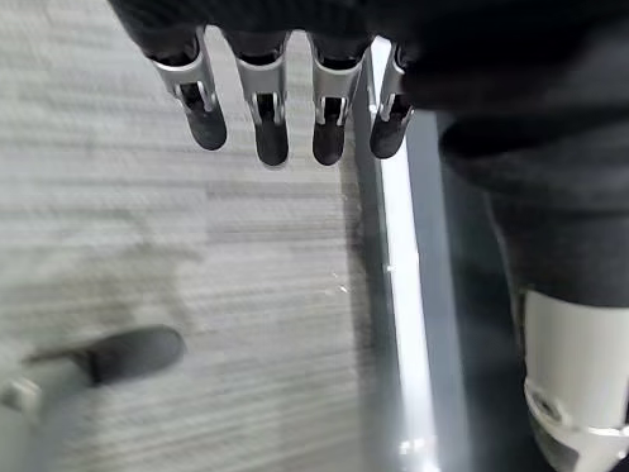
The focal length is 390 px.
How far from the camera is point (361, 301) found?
0.625 m

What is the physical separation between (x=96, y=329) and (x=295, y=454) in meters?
0.324

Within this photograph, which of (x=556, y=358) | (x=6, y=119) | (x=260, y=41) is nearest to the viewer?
(x=556, y=358)

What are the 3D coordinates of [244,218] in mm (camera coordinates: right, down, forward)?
(-100, -25, 570)

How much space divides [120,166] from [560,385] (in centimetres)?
55.4

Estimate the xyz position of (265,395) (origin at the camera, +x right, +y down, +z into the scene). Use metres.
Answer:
(-0.070, 0.227, 0.565)

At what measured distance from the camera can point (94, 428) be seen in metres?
0.493

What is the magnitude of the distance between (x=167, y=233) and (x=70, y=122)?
185 millimetres

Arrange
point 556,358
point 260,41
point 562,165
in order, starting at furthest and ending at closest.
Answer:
1. point 260,41
2. point 556,358
3. point 562,165

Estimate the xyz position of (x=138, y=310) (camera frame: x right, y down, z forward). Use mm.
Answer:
(-228, 97, 517)

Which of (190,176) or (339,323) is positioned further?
(339,323)

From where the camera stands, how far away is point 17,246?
0.479 meters

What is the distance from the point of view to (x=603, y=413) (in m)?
0.073

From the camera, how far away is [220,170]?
56.4cm

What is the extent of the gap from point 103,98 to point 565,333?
23.36 inches

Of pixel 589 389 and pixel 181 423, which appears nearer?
pixel 589 389

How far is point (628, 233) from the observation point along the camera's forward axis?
2.14 inches

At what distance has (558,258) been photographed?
0.061 meters

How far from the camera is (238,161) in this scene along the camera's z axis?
57.3 cm

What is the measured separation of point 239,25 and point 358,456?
2.141 feet

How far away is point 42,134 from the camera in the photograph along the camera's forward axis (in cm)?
49.9

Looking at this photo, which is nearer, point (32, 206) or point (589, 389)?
point (589, 389)

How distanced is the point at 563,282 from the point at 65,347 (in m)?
0.562
